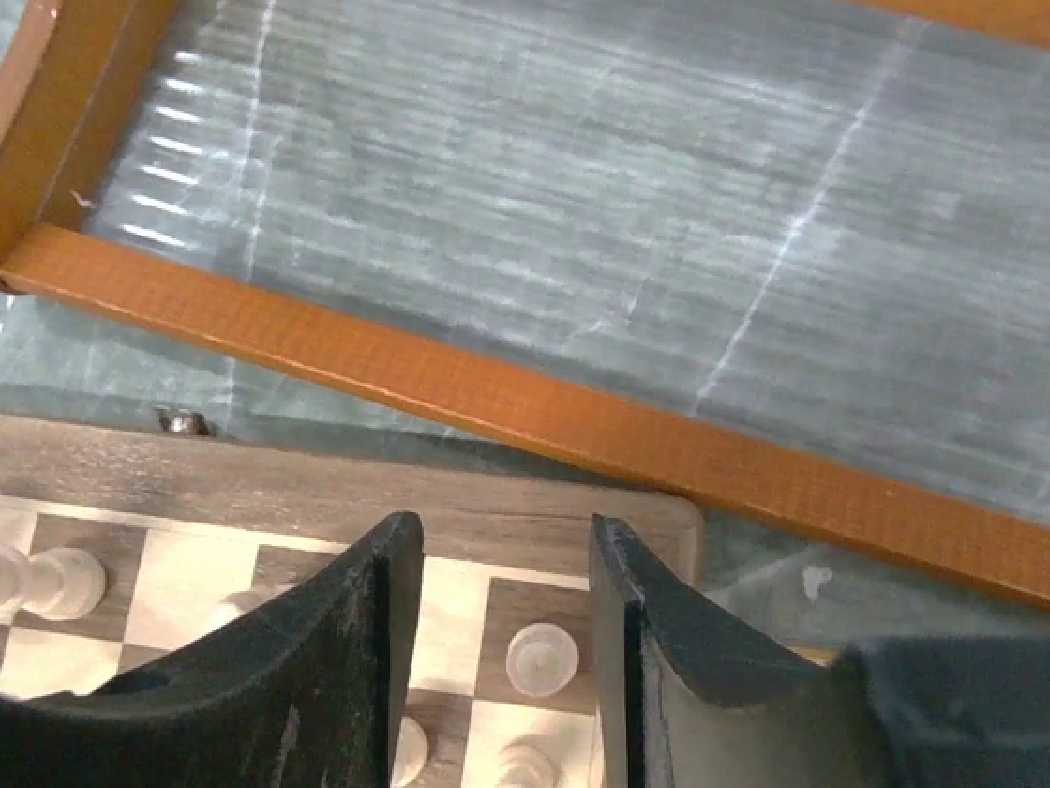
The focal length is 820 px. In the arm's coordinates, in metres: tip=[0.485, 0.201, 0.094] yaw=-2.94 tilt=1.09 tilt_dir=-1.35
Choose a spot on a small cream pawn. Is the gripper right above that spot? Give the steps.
Small cream pawn: pixel (524, 787)
Where the gripper would land: (524, 559)
Error right in the image ≈ 0.000 m
Error up in the image ≈ -0.054 m
Image right, in the arm's axes = (cos(yaw), sin(yaw)) = (cos(-2.94), sin(-2.94)) = (-0.980, -0.200)
Image up, in the arm's axes = (-sin(yaw), cos(yaw)) = (0.200, -0.980)
Move = error right * image right + error up * image up = 0.000 * (-0.980, -0.200) + (-0.054) * (0.200, -0.980) = (-0.011, 0.053) m
Goal = tip + move = (0.485, 0.201) + (-0.011, 0.053) = (0.474, 0.254) m
Distance to move = sqrt((-0.011)^2 + 0.053^2) = 0.054 m
Lined up (within 0.02 m)? 0.054 >= 0.02, so no
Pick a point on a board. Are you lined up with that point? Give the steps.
Board: pixel (225, 518)
Where the gripper would land: (524, 559)
Error right in the image ≈ -0.078 m
Error up in the image ≈ 0.011 m
Image right, in the arm's axes = (cos(yaw), sin(yaw)) = (cos(-2.94), sin(-2.94)) = (-0.980, -0.200)
Image up, in the arm's axes = (-sin(yaw), cos(yaw)) = (0.200, -0.980)
Move = error right * image right + error up * image up = -0.078 * (-0.980, -0.200) + 0.011 * (0.200, -0.980) = (0.079, 0.005) m
Goal = tip + move = (0.485, 0.201) + (0.079, 0.005) = (0.564, 0.206) m
Distance to move = sqrt(0.079^2 + 0.005^2) = 0.079 m
Lined up (within 0.02 m)? 0.079 >= 0.02, so no
